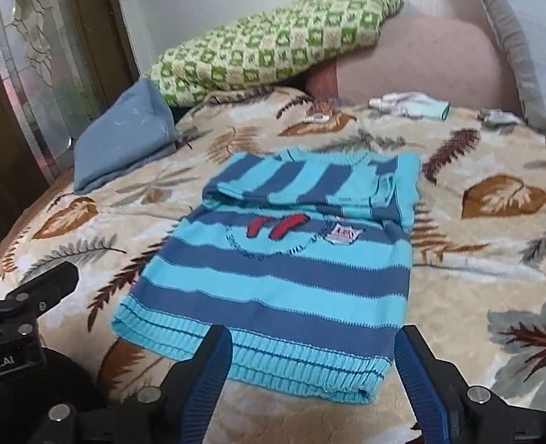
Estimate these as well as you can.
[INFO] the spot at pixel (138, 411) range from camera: 6.9 centimeters
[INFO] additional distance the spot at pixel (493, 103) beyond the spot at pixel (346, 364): 33.1 centimeters
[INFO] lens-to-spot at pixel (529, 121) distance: 47.2 centimeters
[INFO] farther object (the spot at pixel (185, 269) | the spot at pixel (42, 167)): the spot at pixel (42, 167)
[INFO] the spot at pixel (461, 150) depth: 49.1 centimeters
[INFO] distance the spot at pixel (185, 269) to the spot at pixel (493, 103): 69.8 centimeters
